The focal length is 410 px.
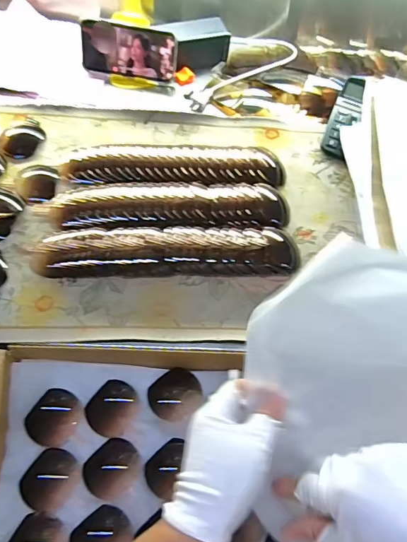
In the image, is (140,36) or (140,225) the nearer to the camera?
(140,225)

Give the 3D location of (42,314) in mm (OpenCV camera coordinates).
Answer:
(-195, 53, 487)

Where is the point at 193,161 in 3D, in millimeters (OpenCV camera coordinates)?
(-14, -155, 599)

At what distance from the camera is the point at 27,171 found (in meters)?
0.598

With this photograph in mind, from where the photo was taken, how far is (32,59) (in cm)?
71.1

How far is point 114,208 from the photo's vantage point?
0.546 m

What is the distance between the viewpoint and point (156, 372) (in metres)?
0.502

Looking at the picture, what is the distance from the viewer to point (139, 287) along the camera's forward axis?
1.695 ft

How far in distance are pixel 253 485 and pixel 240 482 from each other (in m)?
0.012

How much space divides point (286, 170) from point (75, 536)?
567mm

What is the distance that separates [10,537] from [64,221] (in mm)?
383

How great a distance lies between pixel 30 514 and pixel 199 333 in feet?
0.920

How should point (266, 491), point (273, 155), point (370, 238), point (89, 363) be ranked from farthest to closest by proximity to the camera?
point (273, 155), point (370, 238), point (89, 363), point (266, 491)

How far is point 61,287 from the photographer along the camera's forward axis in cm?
50.8

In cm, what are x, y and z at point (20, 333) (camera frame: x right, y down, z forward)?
(-21.6, 7.5, 47.1)

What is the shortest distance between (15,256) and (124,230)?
142mm

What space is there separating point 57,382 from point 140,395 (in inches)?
3.92

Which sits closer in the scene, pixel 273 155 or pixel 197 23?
pixel 273 155

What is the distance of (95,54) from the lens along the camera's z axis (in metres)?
0.692

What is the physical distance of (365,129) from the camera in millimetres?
633

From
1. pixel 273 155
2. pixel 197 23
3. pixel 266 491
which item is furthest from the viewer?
pixel 197 23

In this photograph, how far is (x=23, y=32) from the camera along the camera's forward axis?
72.4cm

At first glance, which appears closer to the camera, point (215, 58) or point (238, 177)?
point (238, 177)
